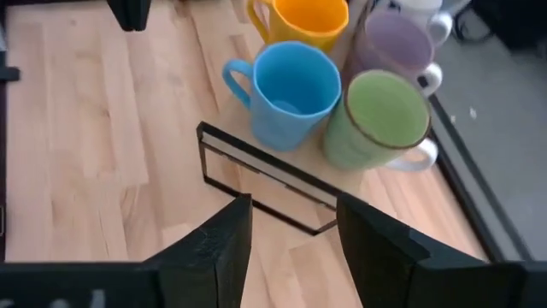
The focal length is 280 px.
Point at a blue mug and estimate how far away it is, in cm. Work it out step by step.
Location: (286, 81)
Edge pixels: (250, 111), (335, 66)
Size in the image = √((335 - 250)² + (111 - 66)²) = 96 px
Real size ≈ 9.7 cm
Distance from the camera = focal length · real size / size in the image = 280 · 9.7 / 96 = 28.3 cm
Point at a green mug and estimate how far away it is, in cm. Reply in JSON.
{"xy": [379, 115], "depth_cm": 30.4}
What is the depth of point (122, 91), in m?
0.498
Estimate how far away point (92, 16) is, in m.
0.549
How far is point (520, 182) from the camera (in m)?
1.673
